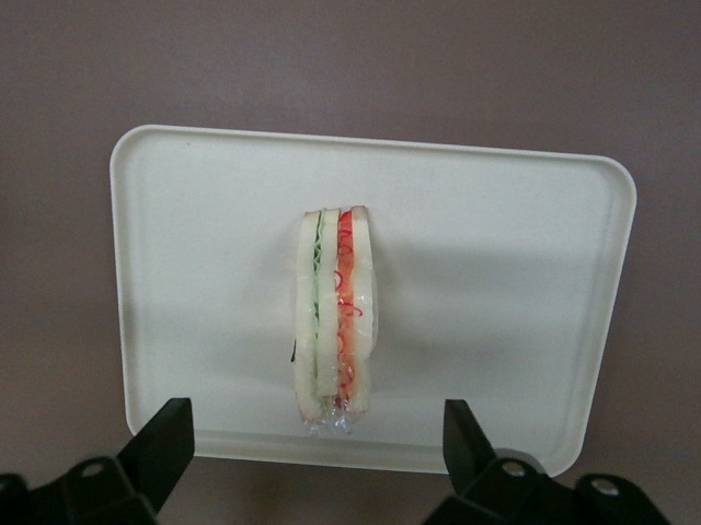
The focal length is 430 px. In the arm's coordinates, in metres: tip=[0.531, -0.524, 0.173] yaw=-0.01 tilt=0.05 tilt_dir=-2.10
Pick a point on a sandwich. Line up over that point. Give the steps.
Sandwich: at (334, 322)
Spot straight below the gripper: (336, 320)
Offset right in the picture ≈ -0.002 m
Offset up in the picture ≈ -0.002 m
Picture right, in the arm's axes = (cos(yaw), sin(yaw)) = (cos(-0.01), sin(-0.01)) = (1.000, -0.010)
Picture up, in the arm's axes = (-sin(yaw), cos(yaw)) = (0.010, 1.000)
Move = offset right × picture right + offset up × picture up = -0.002 × (1.000, -0.010) + (-0.002) × (0.010, 1.000) = (-0.002, -0.002) m
Target = tip + move = (0.531, -0.524) + (-0.002, -0.002) = (0.529, -0.526) m
Distance to move = √((-0.002)² + (-0.002)²) = 0.003 m
Already lined up (within 0.02 m)? 0.003 < 0.02, so yes
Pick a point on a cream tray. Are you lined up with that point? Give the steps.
Cream tray: at (198, 252)
Spot straight below the gripper: (336, 320)
Offset right in the picture ≈ -0.108 m
Offset up in the picture ≈ 0.031 m
Picture right, in the arm's axes = (cos(yaw), sin(yaw)) = (cos(-0.01), sin(-0.01)) = (1.000, -0.010)
Picture up, in the arm's axes = (-sin(yaw), cos(yaw)) = (0.010, 1.000)
Move = offset right × picture right + offset up × picture up = -0.108 × (1.000, -0.010) + 0.031 × (0.010, 1.000) = (-0.108, 0.032) m
Target = tip + move = (0.531, -0.524) + (-0.108, 0.032) = (0.423, -0.492) m
Distance to move = √((-0.108)² + 0.032²) = 0.113 m
Lined up (within 0.02 m)? 0.113 ≥ 0.02, so no
